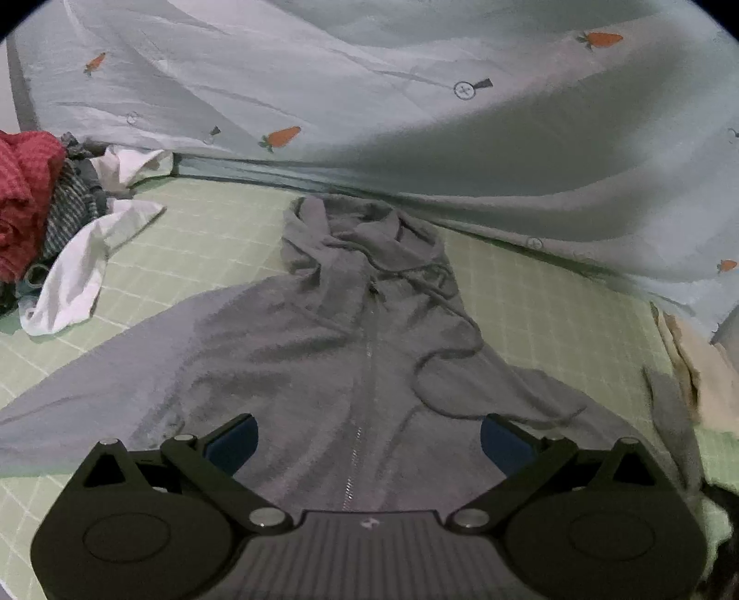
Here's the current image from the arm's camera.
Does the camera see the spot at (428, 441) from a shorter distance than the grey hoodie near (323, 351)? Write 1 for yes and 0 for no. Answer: 1
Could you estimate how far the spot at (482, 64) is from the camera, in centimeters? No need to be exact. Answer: 33 centimeters.
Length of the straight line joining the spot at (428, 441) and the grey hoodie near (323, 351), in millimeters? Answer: 125 millimeters.
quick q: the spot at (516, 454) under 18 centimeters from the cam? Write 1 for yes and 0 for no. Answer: 1
